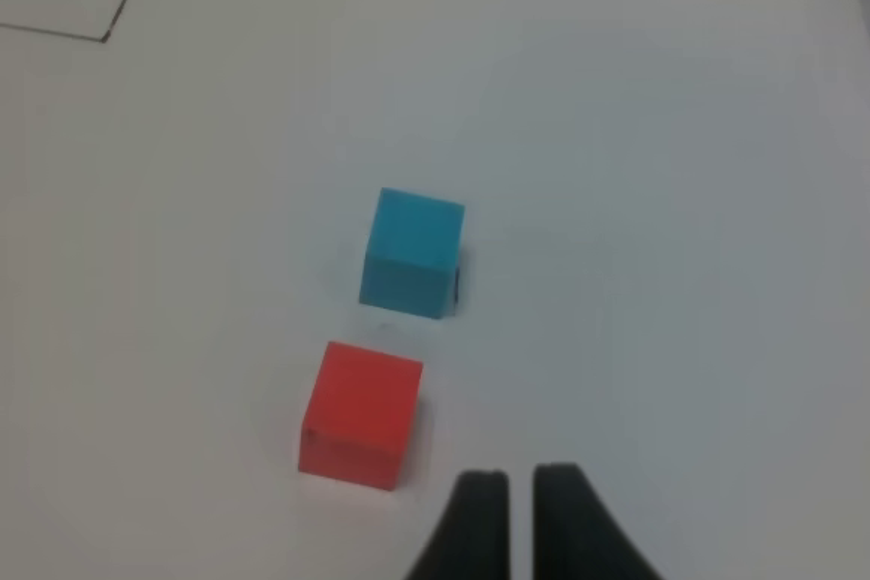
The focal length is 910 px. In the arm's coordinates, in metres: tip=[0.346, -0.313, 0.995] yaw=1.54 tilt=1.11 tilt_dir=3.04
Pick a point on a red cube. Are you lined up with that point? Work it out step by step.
Red cube: at (361, 412)
Going straight down, the gripper lands: below the picture
Error right in the picture ≈ -0.012 m
Error up in the picture ≈ 0.140 m
Picture right, in the arm's axes = (cos(yaw), sin(yaw)) = (cos(1.54), sin(1.54)) = (0.031, 1.000)
Picture up, in the arm's axes = (-sin(yaw), cos(yaw)) = (-1.000, 0.031)
Move = error right * picture right + error up * picture up = -0.012 * (0.031, 1.000) + 0.140 * (-1.000, 0.031) = (-0.140, -0.008) m
Goal = tip + move = (0.346, -0.313) + (-0.140, -0.008) = (0.206, -0.321) m
Distance to move = sqrt((-0.140)^2 + (-0.008)^2) = 0.140 m
Lined up (within 0.02 m)? 0.140 >= 0.02, so no
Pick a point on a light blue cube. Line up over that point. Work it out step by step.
Light blue cube: at (415, 251)
Going straight down, the gripper lands: below the picture
Error right in the picture ≈ 0.006 m
Error up in the picture ≈ 0.224 m
Picture right, in the arm's axes = (cos(yaw), sin(yaw)) = (cos(1.54), sin(1.54)) = (0.031, 1.000)
Picture up, in the arm's axes = (-sin(yaw), cos(yaw)) = (-1.000, 0.031)
Move = error right * picture right + error up * picture up = 0.006 * (0.031, 1.000) + 0.224 * (-1.000, 0.031) = (-0.224, 0.013) m
Goal = tip + move = (0.346, -0.313) + (-0.224, 0.013) = (0.122, -0.300) m
Distance to move = sqrt((-0.224)^2 + 0.013^2) = 0.224 m
Already lined up (within 0.02 m)? 0.224 >= 0.02, so no
